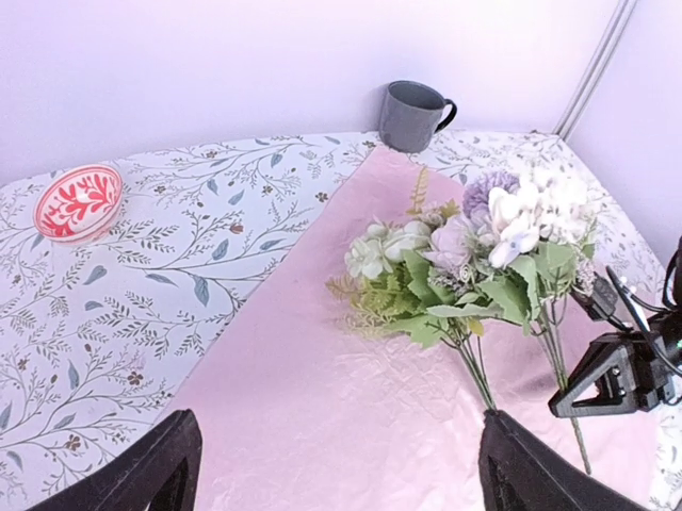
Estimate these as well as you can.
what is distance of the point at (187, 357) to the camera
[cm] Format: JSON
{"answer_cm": 30.9}

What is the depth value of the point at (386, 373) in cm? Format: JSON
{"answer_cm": 32.9}

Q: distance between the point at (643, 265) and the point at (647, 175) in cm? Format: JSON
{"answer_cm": 20.6}

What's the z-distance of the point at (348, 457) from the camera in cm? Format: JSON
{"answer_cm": 27.5}

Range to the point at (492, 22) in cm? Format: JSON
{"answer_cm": 47.2}

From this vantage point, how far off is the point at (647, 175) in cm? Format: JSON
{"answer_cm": 54.2}

